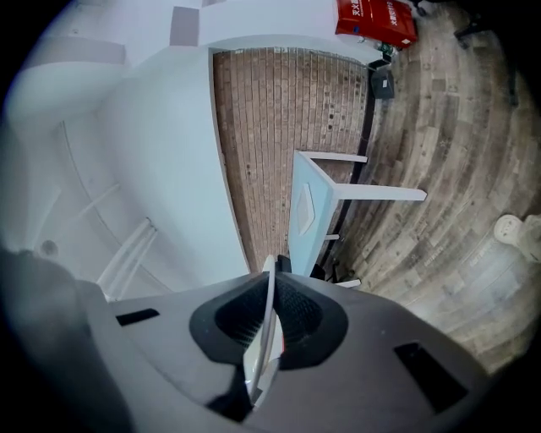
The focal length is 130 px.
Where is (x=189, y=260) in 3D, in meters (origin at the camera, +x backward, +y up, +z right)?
(-2.109, -0.919, -1.563)

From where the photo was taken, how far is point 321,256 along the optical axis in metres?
2.181

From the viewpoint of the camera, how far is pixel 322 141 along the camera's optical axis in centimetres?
108.8

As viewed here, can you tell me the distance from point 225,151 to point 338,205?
144.5cm

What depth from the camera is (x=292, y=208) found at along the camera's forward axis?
1.408 m

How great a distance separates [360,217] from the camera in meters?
1.290

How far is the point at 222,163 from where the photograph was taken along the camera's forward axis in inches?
44.86

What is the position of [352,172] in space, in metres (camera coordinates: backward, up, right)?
(-1.253, 0.450, 0.888)

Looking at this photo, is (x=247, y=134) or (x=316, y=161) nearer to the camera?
(x=247, y=134)

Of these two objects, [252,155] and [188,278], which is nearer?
[252,155]

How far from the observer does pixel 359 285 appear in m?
1.194

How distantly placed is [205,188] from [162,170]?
542 mm

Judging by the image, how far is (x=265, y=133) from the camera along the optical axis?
105.7cm

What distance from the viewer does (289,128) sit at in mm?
1026

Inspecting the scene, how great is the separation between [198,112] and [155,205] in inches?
51.59

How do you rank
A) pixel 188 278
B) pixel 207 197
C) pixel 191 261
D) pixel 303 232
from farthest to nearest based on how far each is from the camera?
pixel 188 278
pixel 191 261
pixel 207 197
pixel 303 232

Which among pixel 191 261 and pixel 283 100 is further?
pixel 191 261

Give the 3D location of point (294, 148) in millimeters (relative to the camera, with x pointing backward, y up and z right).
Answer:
(-1137, 612, 215)

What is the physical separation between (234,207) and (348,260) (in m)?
1.655

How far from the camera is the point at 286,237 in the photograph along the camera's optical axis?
186.4 centimetres

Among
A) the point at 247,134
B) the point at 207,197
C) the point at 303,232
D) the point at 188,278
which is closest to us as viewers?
the point at 303,232

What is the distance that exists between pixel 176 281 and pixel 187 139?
10.100ft

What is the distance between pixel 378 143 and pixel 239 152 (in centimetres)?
133.8
